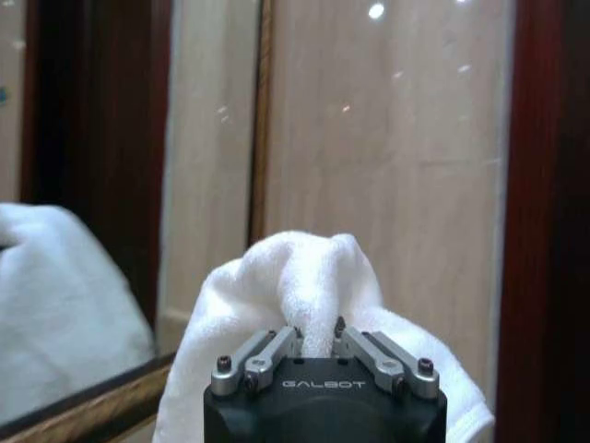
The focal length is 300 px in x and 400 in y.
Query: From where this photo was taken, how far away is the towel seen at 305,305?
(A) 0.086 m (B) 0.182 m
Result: B
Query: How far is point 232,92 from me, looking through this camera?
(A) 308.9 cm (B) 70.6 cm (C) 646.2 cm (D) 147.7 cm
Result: B
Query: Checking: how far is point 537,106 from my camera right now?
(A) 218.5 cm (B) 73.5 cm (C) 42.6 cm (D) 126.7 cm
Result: C
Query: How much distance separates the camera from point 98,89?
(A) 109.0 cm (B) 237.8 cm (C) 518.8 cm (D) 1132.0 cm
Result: A
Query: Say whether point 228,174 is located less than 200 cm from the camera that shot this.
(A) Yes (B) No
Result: A
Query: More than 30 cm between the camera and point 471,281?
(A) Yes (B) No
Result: A
